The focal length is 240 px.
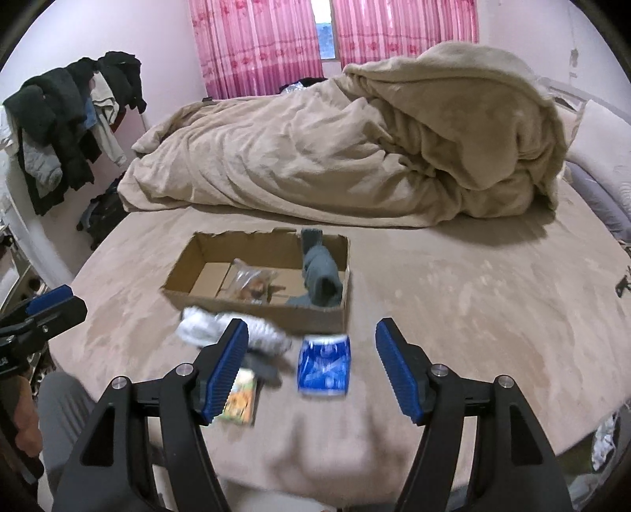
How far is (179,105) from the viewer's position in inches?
72.40

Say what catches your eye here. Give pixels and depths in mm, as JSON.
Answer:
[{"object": "blue packet", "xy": [323, 365], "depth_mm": 249}, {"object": "heaped beige blanket", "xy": [355, 145], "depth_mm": 376}, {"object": "tan bed cover", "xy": [453, 299], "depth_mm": 310}]

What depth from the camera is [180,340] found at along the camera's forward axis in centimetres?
30.4

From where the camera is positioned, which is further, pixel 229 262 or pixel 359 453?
pixel 229 262

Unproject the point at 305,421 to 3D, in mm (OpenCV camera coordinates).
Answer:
(-7, 180, 225)

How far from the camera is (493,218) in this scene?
0.441 meters

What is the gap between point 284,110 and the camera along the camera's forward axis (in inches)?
21.95

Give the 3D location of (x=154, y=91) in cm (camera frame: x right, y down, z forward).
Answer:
(-142.6, -151.1, 146.4)

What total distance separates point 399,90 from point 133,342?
59.7 cm

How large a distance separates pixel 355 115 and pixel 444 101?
165 millimetres

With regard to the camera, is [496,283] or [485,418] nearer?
[485,418]

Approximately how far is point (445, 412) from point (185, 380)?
0.083 meters

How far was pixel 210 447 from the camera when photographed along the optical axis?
0.673ft

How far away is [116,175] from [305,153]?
1788 mm

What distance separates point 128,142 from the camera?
1.290 metres

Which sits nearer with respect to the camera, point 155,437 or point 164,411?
point 164,411

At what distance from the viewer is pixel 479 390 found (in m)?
0.063
